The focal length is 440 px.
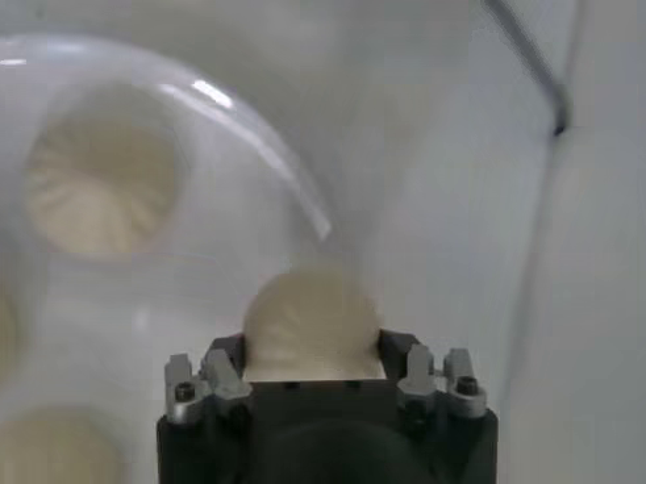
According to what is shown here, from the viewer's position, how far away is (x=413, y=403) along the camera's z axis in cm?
15.3

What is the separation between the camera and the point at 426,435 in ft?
0.472

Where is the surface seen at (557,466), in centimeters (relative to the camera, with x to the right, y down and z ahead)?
(15.7, 15.0, 29.5)

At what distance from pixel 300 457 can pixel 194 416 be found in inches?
1.63

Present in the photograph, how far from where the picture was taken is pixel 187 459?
13.1 centimetres

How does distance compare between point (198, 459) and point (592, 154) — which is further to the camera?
point (592, 154)

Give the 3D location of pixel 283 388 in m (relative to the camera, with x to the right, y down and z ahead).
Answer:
(-0.015, 0.055, 0.163)

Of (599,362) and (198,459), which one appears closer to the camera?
(198,459)

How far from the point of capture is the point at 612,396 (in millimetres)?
291

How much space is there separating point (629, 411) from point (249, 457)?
27.1 cm

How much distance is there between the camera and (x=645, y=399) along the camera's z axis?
28.4 cm

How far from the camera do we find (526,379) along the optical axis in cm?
32.4

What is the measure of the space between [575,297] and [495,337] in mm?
64

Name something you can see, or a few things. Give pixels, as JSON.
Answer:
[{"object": "bun", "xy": [312, 324]}, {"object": "plate", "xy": [262, 171]}]

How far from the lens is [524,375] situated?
0.326 meters

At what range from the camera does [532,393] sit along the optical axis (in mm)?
319

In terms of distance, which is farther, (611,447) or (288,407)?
(611,447)
